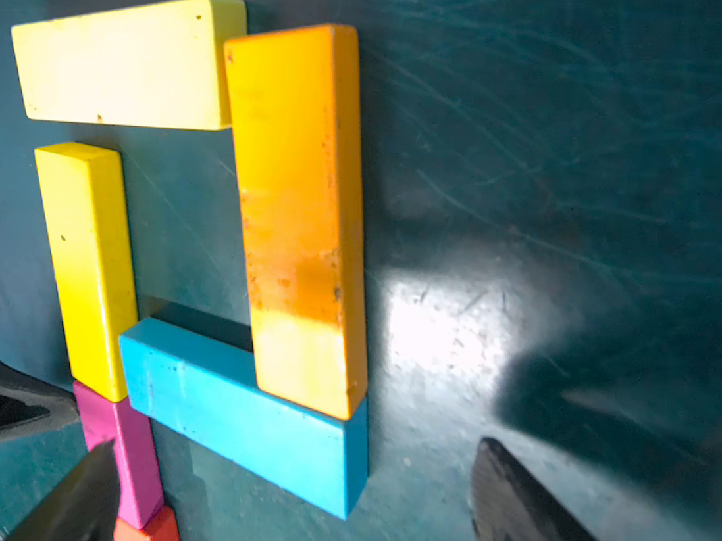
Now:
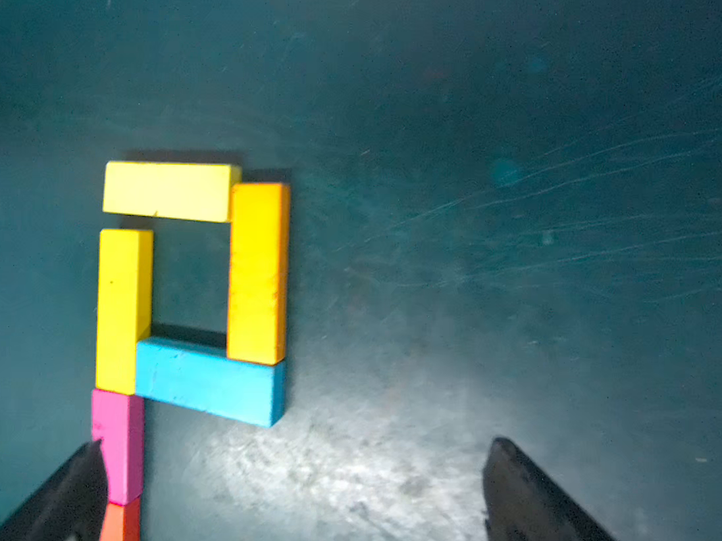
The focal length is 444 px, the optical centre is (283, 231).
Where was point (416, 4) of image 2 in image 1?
out of view
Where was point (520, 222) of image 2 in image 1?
out of view
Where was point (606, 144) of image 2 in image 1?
out of view
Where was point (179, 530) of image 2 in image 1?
out of view
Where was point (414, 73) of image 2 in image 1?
out of view
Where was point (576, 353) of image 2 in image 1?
out of view
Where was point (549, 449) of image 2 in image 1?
out of view
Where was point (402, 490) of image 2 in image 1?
out of view
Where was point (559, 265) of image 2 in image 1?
out of view
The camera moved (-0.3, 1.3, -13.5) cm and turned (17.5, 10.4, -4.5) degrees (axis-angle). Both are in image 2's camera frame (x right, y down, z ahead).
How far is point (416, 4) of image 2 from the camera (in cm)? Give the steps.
Same point in image 1: out of view, so can't triangulate
Depth ≈ 22.1 cm
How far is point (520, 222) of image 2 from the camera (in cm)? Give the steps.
Same point in image 1: out of view, so can't triangulate
Depth ≈ 20.0 cm
